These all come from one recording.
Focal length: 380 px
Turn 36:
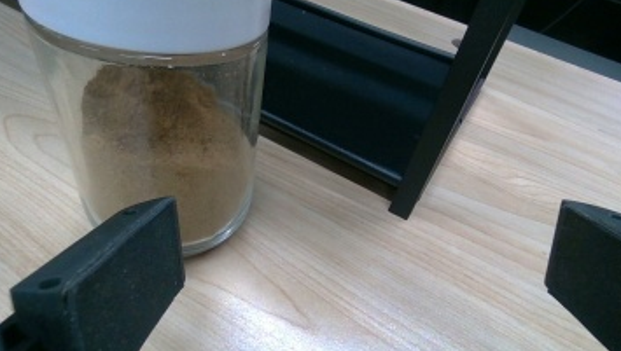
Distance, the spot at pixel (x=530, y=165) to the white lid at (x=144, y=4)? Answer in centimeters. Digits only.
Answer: 17.4
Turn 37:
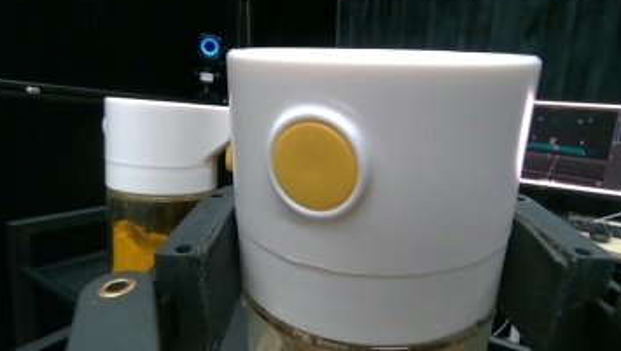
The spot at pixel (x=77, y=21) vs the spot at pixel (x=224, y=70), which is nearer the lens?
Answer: spot at pixel (x=77, y=21)
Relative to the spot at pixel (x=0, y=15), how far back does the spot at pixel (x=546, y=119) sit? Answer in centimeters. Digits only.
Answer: 63.8
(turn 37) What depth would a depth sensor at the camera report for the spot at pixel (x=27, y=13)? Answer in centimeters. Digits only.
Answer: 87.2
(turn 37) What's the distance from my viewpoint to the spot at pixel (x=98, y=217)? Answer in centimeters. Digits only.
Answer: 29.6
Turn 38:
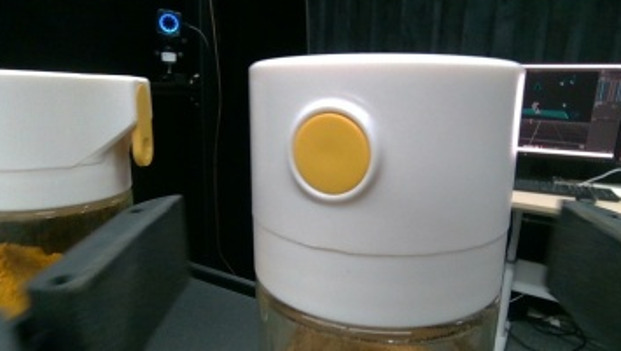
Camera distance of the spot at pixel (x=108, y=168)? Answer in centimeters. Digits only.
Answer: 13.1
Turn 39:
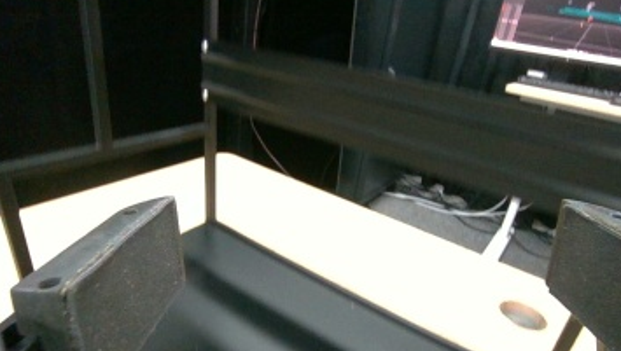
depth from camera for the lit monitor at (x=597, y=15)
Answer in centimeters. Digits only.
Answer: 136.1
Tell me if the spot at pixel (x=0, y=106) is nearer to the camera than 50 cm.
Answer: no
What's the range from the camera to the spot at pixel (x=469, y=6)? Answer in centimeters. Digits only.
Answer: 167.3
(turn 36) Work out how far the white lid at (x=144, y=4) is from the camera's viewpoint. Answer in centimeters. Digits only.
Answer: 5.4
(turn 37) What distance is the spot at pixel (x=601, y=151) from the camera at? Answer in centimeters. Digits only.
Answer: 137.9
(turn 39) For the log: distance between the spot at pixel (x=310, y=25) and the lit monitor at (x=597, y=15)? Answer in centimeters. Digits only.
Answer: 107.8
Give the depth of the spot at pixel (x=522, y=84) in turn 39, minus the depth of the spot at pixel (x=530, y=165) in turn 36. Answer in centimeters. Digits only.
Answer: 117.6
